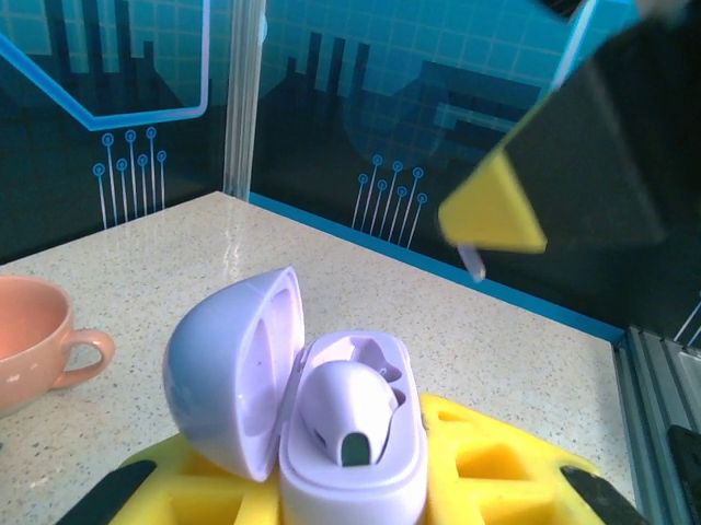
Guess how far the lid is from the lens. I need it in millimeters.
Roughly 56mm
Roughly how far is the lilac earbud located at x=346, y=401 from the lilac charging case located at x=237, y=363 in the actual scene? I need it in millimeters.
Roughly 15mm
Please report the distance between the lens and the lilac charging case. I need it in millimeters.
Roughly 53mm
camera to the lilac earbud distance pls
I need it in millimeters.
Roughly 55mm
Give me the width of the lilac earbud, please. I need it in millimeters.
Roughly 14mm
